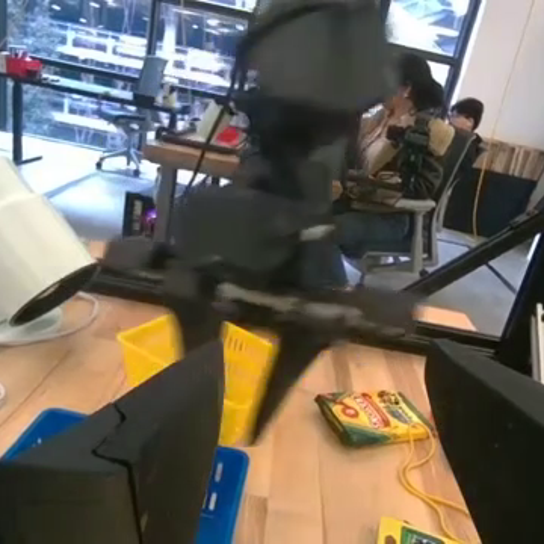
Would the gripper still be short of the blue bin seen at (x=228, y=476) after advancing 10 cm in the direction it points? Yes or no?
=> yes
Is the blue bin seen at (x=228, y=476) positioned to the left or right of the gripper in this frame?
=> left
